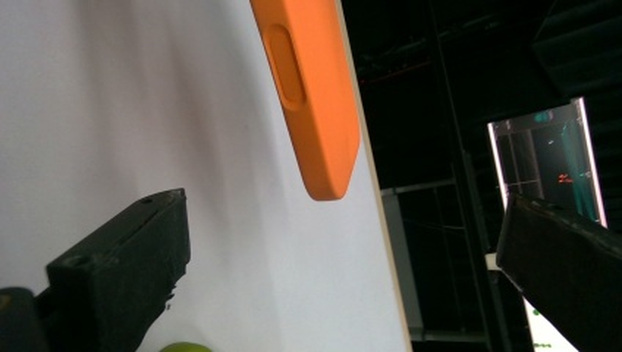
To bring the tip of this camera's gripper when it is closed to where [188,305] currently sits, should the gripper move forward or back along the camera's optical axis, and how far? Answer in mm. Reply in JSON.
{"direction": "forward", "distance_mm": 38}

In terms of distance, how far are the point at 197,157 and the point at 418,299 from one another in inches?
65.76

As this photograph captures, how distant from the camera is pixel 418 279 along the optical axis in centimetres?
158.9

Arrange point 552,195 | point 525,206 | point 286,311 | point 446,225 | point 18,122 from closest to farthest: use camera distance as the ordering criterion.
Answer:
point 525,206 → point 18,122 → point 286,311 → point 552,195 → point 446,225

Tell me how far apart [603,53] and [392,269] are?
1776mm

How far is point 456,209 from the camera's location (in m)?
1.487

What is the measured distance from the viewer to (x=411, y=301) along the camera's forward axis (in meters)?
1.604

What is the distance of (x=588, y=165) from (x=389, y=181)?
77.9 centimetres

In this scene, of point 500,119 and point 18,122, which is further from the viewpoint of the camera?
point 500,119

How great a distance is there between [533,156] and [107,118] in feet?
5.022

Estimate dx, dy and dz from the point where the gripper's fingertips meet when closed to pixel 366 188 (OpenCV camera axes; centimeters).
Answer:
(6.0, 0.9, 28.9)

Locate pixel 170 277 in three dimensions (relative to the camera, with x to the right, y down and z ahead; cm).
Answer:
(-3.4, 2.5, 7.8)

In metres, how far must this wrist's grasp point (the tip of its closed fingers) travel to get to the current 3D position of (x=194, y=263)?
0.089

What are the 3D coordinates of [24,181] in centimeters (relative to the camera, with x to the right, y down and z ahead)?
(-9.6, 0.2, 10.5)

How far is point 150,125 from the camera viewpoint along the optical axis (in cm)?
15.1

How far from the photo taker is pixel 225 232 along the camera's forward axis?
180 millimetres

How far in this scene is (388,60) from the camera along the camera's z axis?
1.625m

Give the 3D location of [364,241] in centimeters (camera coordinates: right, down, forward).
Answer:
(6.0, 7.4, 36.1)

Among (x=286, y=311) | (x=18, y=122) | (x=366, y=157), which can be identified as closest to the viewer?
(x=18, y=122)

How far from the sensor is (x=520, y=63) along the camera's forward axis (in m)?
1.434

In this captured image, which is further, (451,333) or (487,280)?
(451,333)

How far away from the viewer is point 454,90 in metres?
1.476

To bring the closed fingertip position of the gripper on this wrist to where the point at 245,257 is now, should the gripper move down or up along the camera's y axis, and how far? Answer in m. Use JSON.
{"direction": "down", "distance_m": 0.042}

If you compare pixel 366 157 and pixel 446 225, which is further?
pixel 446 225

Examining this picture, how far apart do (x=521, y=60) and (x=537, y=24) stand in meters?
0.171

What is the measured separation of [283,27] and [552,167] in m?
1.544

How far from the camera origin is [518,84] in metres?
1.364
